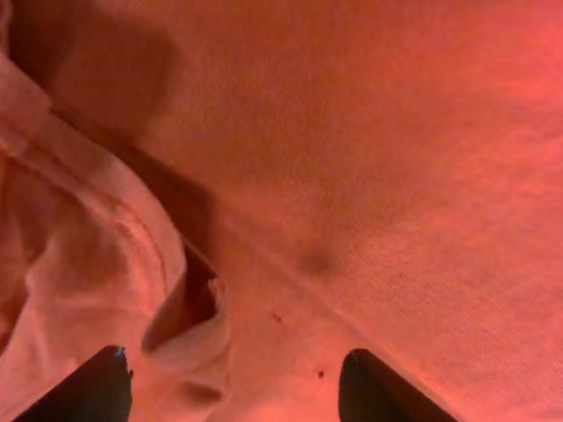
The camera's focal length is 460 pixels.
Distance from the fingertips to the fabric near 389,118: 0.067 m.
